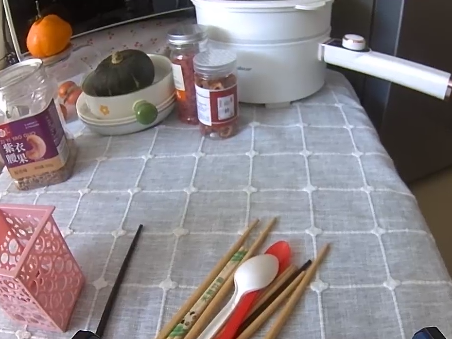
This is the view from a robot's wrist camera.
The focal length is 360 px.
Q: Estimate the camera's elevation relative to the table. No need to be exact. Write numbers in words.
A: twenty-eight centimetres
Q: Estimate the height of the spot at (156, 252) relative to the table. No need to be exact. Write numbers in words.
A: zero centimetres
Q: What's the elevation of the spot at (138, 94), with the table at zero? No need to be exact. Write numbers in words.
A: eight centimetres
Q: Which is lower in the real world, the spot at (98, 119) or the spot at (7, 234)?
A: the spot at (98, 119)
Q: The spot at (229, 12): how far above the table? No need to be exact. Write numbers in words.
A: seventeen centimetres
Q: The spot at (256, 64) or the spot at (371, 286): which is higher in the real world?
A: the spot at (256, 64)
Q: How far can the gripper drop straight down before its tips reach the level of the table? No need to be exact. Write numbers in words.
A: sixteen centimetres
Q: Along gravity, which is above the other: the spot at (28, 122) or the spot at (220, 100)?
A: the spot at (28, 122)
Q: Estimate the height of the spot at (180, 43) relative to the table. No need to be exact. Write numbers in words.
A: fourteen centimetres
